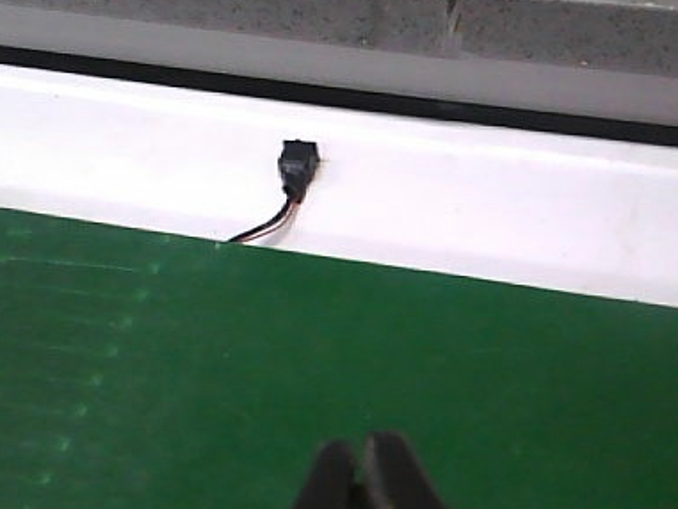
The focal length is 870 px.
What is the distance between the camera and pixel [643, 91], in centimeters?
About 49.1 centimeters.

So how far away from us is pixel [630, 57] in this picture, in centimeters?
Maybe 46.0 centimeters.

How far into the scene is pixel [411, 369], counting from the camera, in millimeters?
342 millimeters.

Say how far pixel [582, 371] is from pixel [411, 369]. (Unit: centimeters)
I'd say 6.5 centimeters.

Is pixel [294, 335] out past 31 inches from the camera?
No

